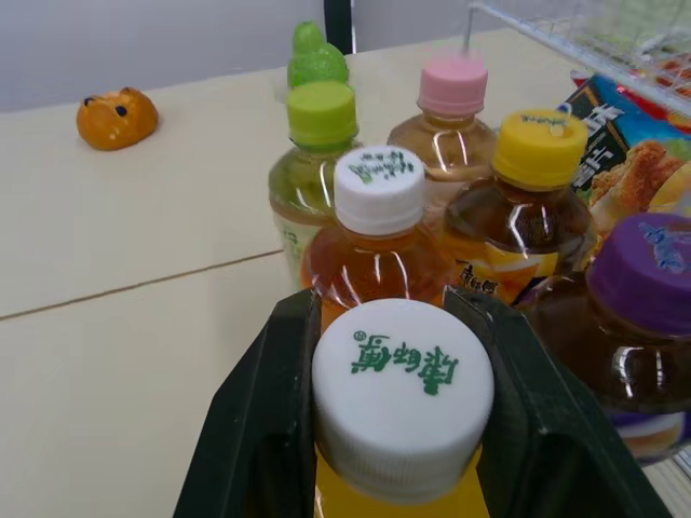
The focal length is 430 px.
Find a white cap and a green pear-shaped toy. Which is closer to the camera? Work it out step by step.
White cap: at (404, 380), depth ≈ 6.9 cm
Green pear-shaped toy: at (317, 59), depth ≈ 47.9 cm
Comparison: 6.9 < 47.9
Closer: white cap
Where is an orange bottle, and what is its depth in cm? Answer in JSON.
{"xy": [378, 256], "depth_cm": 14.1}
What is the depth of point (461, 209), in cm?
17.4
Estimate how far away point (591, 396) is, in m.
0.061
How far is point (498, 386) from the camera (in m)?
0.068
